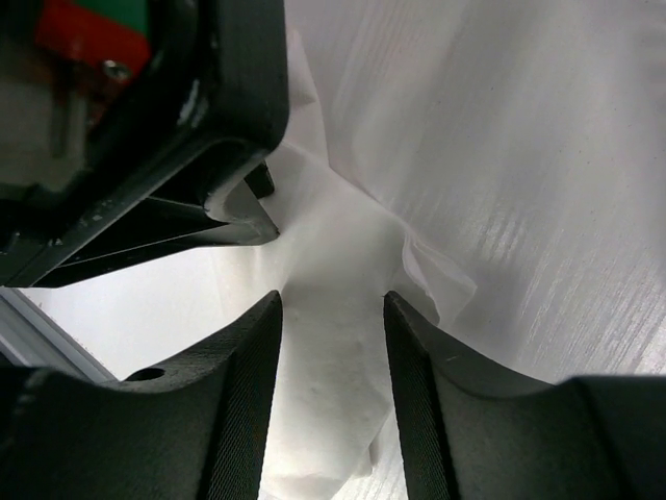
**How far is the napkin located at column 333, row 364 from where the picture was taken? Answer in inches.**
About 6.4 in.

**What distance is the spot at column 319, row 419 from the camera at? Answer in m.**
I'd say 0.161 m.

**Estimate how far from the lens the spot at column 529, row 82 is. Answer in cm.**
Maybe 13.0 cm.

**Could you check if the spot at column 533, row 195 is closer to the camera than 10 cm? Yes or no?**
no

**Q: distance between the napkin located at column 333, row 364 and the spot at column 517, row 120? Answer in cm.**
Close to 11.1 cm.

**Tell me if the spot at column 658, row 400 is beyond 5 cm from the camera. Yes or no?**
no

